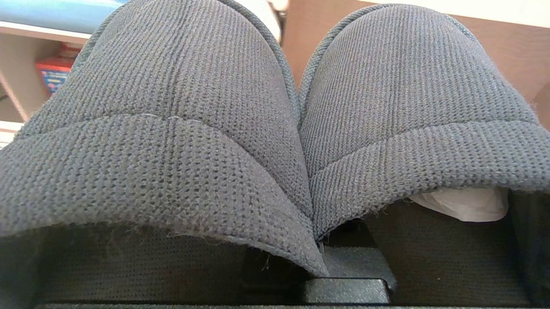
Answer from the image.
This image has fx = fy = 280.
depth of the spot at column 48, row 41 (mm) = 891
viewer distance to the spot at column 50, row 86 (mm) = 914
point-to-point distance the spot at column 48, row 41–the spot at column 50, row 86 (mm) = 143
